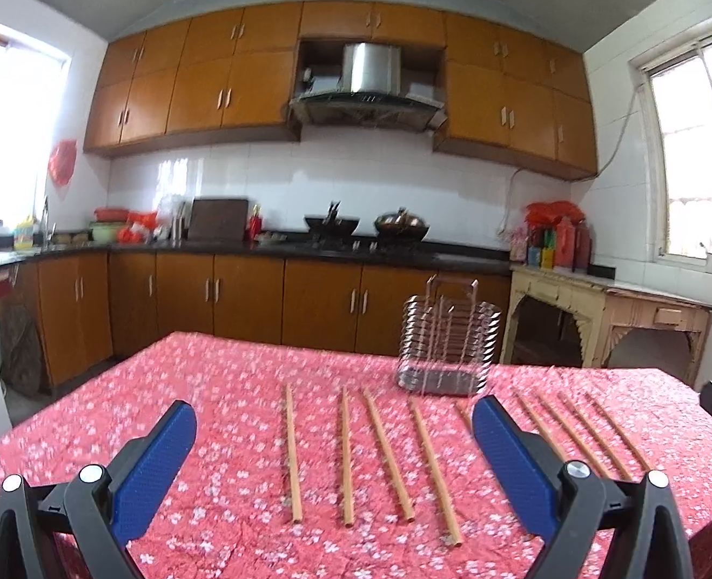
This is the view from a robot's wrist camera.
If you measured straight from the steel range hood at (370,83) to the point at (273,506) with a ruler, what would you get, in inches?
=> 79 inches.
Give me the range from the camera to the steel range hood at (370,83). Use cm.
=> 168 centimetres.
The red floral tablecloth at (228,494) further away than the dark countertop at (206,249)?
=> No.
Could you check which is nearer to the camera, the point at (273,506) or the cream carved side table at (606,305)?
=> The point at (273,506).
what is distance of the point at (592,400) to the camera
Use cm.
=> 45 centimetres.
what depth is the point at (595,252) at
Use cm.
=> 179 centimetres.
